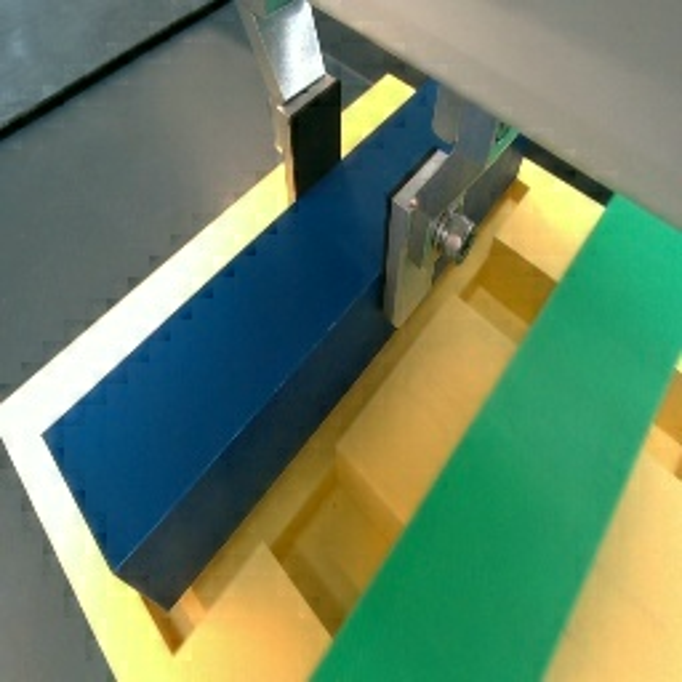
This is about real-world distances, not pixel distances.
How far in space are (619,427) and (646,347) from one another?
0.082 ft

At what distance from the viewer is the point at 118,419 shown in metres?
0.105

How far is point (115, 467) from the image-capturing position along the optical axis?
0.099 m

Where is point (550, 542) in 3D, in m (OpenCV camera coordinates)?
(0.052, 0.037, 0.100)

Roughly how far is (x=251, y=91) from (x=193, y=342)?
26.0 centimetres

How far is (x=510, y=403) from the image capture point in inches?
4.58

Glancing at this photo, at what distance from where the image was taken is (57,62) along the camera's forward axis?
324 millimetres

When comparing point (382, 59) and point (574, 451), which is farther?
point (382, 59)

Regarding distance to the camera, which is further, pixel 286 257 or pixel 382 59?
pixel 382 59

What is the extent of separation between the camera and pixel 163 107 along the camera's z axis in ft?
1.052

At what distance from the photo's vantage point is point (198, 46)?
1.178 ft

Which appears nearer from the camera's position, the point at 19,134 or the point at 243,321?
the point at 243,321

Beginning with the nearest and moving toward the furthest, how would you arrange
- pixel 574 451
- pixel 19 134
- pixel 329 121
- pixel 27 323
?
pixel 574 451 < pixel 329 121 < pixel 27 323 < pixel 19 134

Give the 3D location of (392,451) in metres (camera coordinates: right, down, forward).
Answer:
(0.020, 0.028, 0.140)

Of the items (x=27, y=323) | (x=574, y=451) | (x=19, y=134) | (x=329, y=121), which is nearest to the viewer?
(x=574, y=451)

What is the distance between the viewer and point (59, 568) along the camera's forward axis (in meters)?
0.176

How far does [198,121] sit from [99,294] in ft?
0.429

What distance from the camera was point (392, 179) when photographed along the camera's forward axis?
143mm

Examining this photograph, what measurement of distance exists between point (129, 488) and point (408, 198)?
8.7 centimetres

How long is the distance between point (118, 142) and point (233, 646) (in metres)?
0.287

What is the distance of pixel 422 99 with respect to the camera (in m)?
0.163

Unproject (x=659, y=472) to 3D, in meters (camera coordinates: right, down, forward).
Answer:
(0.106, 0.032, 0.134)
